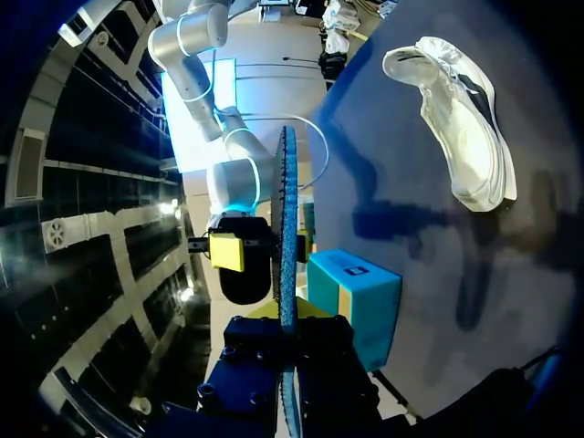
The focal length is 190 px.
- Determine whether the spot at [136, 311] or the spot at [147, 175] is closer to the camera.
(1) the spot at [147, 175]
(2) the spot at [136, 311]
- (2) the spot at [136, 311]
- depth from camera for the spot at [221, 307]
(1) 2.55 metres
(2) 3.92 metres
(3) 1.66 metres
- (1) 2.55 metres
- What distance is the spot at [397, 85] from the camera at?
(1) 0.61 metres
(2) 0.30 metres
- (2) 0.30 metres
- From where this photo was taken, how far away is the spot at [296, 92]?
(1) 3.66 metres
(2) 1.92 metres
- (2) 1.92 metres
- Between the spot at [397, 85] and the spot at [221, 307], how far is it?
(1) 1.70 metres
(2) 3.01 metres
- (2) 3.01 metres
